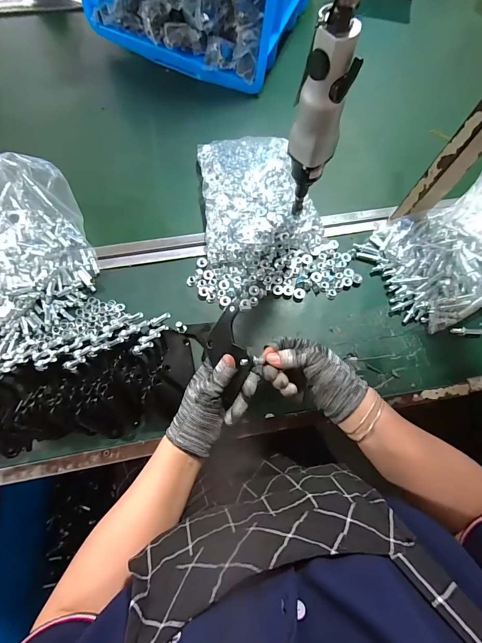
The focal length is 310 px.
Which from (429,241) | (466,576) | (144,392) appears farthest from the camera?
(429,241)

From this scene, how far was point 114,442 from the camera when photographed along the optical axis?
42.6 cm

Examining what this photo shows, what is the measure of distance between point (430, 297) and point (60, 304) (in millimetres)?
564

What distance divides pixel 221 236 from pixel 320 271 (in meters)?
0.168

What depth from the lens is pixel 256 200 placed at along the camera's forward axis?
50.7 centimetres

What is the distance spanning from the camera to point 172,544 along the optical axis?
0.887 feet

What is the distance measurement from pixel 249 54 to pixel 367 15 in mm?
427

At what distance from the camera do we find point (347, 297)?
0.501 m

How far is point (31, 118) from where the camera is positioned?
1.960ft

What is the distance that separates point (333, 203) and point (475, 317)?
0.687 m

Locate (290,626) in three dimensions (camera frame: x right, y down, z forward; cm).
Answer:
(2.9, 17.7, 18.2)

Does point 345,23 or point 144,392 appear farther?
point 144,392

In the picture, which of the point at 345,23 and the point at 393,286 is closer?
the point at 345,23

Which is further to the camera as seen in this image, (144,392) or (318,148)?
(144,392)

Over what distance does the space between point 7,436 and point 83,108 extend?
23.47 inches

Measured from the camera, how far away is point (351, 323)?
1.613 feet

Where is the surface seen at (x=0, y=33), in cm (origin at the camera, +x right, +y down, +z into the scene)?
(-52.7, -63.0, 68.7)

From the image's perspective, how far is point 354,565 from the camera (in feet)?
0.724

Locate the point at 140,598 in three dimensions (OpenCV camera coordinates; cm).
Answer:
(-7.2, 19.9, 22.6)

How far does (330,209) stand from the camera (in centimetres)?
107.3

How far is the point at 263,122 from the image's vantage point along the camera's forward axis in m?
0.611

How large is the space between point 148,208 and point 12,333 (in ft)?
0.952

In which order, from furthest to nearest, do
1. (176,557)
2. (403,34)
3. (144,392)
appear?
(403,34) > (144,392) > (176,557)
